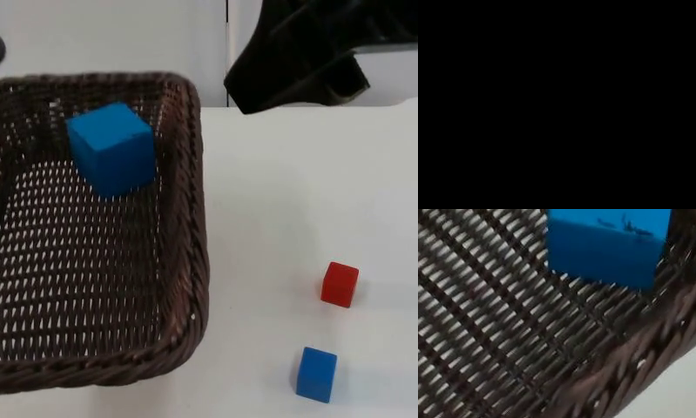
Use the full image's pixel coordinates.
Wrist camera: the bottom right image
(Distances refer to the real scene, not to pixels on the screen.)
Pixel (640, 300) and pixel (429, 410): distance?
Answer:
15 cm
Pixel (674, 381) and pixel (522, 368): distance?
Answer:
11 cm
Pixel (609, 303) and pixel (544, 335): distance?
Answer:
5 cm
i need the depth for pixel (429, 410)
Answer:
38 cm
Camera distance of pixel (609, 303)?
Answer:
41 cm
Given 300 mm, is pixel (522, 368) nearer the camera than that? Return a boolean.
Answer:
false
